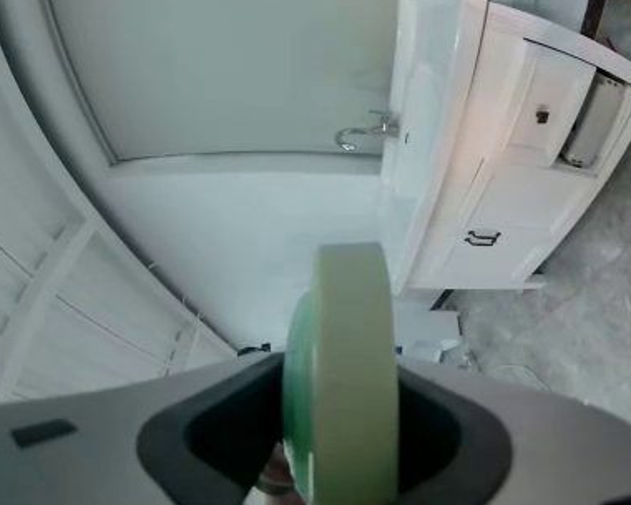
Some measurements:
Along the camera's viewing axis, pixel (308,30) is 79 centimeters out.
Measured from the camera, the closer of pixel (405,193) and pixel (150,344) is pixel (405,193).
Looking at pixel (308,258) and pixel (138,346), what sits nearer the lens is pixel (308,258).
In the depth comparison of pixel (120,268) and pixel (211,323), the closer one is pixel (120,268).
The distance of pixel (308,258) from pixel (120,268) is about 173 centimeters.
